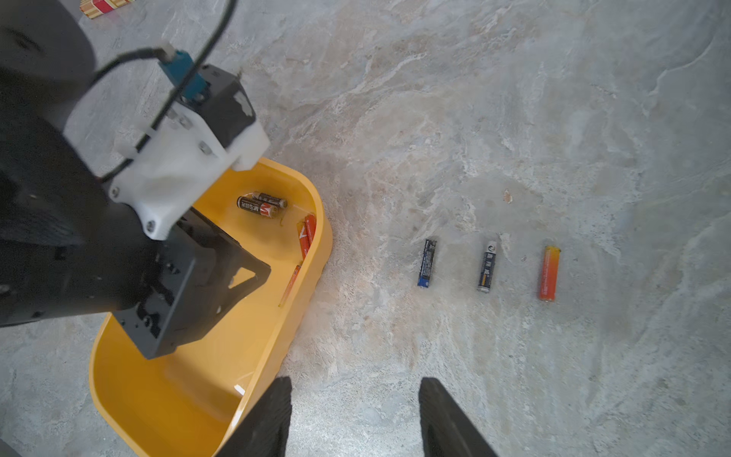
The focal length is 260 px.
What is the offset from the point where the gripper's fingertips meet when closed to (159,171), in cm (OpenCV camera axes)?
(-10.6, -8.6, 4.4)

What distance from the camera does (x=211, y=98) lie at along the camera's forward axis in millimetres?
136

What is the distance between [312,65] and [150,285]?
0.308 m

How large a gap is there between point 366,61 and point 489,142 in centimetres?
17.6

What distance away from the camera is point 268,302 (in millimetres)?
277

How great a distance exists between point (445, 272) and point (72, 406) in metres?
0.471

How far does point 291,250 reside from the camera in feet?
0.928

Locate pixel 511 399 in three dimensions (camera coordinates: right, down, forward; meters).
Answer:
(0.128, 0.120, 0.208)

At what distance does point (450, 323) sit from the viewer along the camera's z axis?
23.1 centimetres

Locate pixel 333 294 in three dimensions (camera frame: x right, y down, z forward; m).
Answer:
(-0.022, 0.051, 0.263)

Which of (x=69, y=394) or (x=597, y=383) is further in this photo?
(x=69, y=394)

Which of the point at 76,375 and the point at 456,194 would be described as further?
the point at 76,375

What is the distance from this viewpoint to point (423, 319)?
0.778 feet

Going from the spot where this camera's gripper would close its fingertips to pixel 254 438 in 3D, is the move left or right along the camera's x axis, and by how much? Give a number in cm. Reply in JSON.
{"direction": "left", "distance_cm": 2.5}

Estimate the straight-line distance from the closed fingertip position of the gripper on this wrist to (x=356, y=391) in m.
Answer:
0.163

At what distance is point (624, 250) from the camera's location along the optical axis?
0.210 m

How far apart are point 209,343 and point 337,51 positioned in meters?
0.361

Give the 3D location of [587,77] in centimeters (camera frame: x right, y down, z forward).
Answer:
(22.3, -14.6, 24.5)

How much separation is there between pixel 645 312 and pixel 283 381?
0.901ft

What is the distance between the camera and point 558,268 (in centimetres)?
21.9

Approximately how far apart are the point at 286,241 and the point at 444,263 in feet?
0.554

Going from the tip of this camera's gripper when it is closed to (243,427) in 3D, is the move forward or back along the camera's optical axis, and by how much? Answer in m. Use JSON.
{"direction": "back", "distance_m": 0.030}

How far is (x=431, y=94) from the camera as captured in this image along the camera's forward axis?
0.283 m

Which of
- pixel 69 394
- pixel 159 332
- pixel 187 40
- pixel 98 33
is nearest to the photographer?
pixel 159 332

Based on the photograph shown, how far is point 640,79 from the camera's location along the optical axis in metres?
0.234

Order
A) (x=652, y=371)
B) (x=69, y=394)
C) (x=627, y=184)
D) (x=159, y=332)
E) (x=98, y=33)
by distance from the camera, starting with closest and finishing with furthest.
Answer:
(x=159, y=332) < (x=652, y=371) < (x=627, y=184) < (x=69, y=394) < (x=98, y=33)
